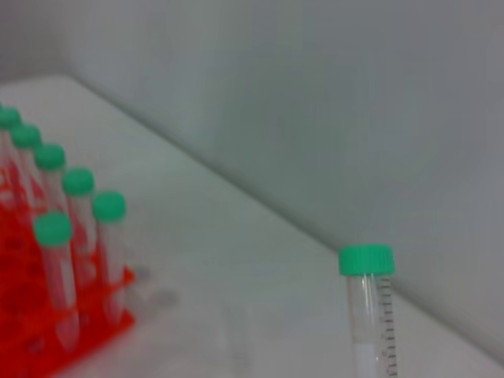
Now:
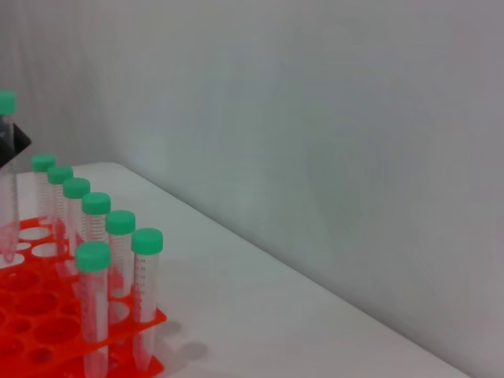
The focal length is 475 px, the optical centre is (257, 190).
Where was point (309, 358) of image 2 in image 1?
[276, 298]
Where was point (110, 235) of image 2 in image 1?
[68, 196]
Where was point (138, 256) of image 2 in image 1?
[101, 221]
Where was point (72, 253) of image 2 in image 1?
[30, 204]
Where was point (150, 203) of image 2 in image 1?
[107, 129]
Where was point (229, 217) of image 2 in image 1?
[193, 145]
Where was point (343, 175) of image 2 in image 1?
[311, 112]
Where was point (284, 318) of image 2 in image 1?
[251, 257]
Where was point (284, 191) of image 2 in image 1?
[250, 124]
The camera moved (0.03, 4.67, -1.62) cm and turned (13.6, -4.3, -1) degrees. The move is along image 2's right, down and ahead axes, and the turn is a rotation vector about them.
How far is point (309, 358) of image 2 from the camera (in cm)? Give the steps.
Same point in image 1: (276, 298)
Lens distortion: small
Corrected for the turn = (276, 298) rotated by (-13.6, 4.3, 1) degrees = (312, 428)
Parallax in y = 428 − 358 = 70 px
Pixels from centre = 428 − 190 = 238 px
Depth = (focal length × move down − pixels from centre × move ahead) ÷ parallax = (475 × 4.67 − 238 × (-1.62)) ÷ 70 = (2218.25 − (-385.56)) ÷ 70 = 2603.81 ÷ 70 = 37.2 cm
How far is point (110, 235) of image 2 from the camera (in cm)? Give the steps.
Same point in image 1: (68, 196)
Lens distortion: small
Corrected for the turn = (68, 196) rotated by (-13.6, 4.3, 1) degrees = (102, 307)
Parallax in y = 307 − 235 = 72 px
Pixels from centre = 307 − 190 = 117 px
Depth = (focal length × move down − pixels from centre × move ahead) ÷ parallax = (475 × 4.67 − 117 × (-1.62)) ÷ 72 = (2218.25 − (-189.54)) ÷ 72 = 2407.79 ÷ 72 = 33.4 cm
